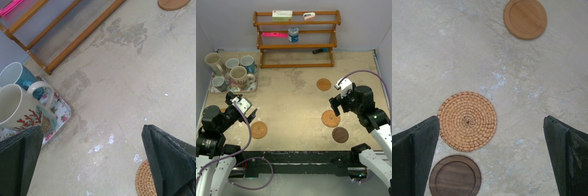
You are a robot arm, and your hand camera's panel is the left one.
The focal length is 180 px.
> Horizontal alignment with the floral tray at (x=63, y=112) requires moving which way, left or right?
left
> How much more forward travel do the fingers need to be level with the floral tray at (x=63, y=112)? Give it in cm. Leave out the unit.
20.7
